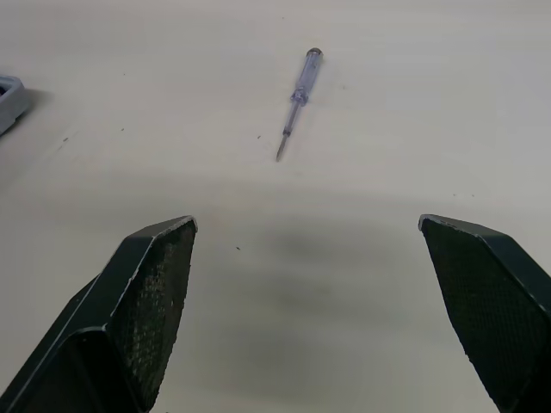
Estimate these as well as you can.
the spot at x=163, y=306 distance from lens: 0.074 metres
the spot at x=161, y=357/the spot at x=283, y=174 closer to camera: The spot at x=161, y=357
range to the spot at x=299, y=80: 0.262 metres
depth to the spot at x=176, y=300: 0.082 metres
